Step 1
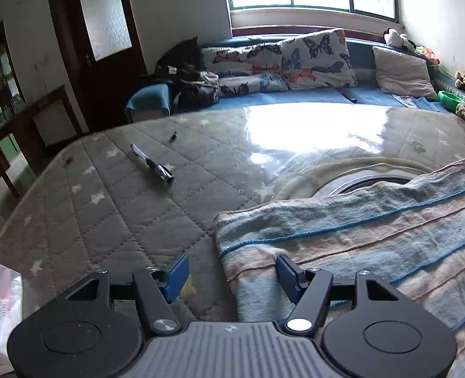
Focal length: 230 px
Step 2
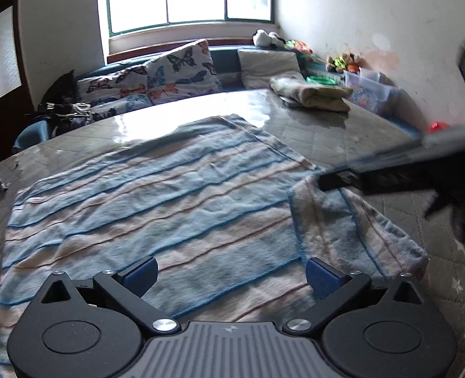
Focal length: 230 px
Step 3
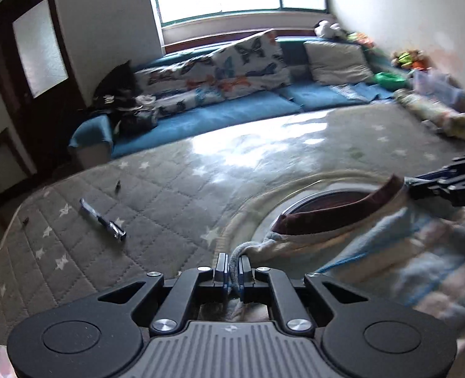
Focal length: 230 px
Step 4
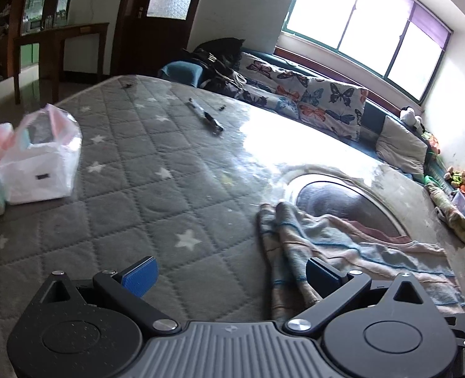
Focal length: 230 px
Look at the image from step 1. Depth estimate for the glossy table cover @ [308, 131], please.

~319 mm

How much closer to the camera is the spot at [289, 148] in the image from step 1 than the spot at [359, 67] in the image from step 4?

1846 mm

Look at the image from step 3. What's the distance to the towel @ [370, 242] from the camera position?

~177 mm

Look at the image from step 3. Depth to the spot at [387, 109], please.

~456 mm

